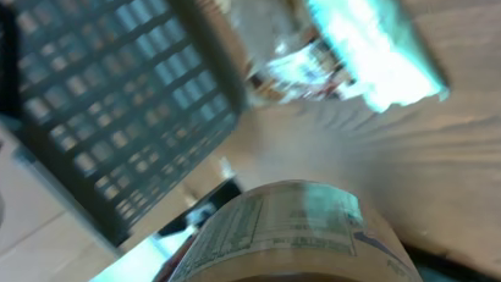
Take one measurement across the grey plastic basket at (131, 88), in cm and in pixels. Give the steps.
True span ≈ 25.7 cm
Edge pixels: (12, 130), (202, 20)
Span in pixels = √((202 − 12)² + (130 − 20)²) = 220 px
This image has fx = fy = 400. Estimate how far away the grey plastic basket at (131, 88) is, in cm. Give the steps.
Distance from the camera = focal length × true span / span in pixels = 400 × 25.7 / 220 = 46.7 cm
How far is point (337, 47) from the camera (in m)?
0.328
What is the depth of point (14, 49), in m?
0.269
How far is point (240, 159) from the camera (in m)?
0.817
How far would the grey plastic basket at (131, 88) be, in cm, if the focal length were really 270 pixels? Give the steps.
Distance from the camera = focal length × true span / span in pixels = 270 × 25.7 / 220 = 31.5 cm
